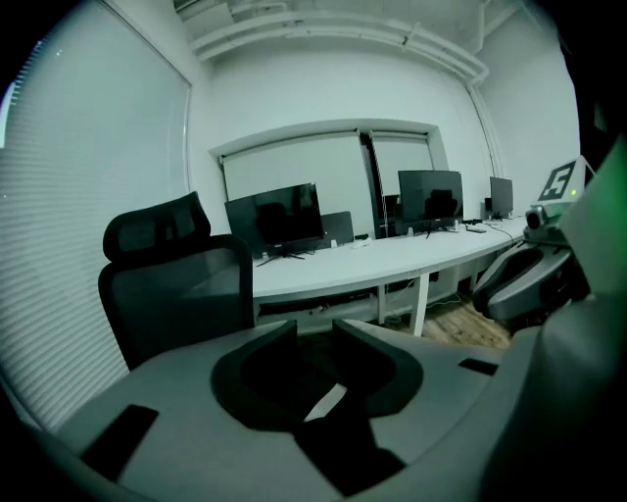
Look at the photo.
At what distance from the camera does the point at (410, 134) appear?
1.236 metres
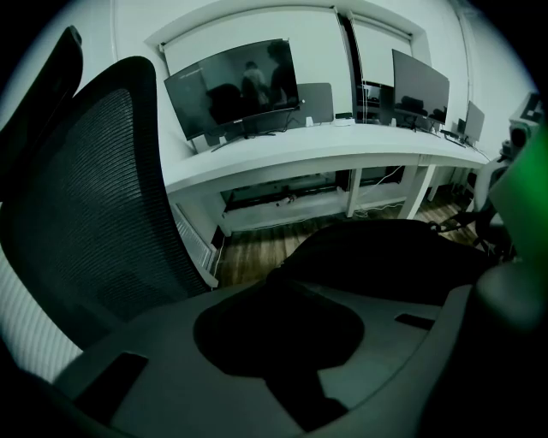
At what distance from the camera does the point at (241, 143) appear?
0.567 metres
